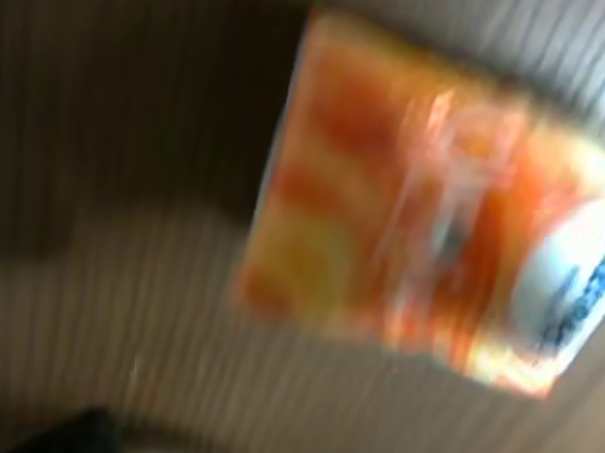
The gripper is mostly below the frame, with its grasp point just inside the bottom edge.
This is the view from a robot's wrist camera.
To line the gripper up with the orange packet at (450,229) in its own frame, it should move 1.2 cm right and 3.4 cm up.
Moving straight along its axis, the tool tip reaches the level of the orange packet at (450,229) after 1.4 cm.
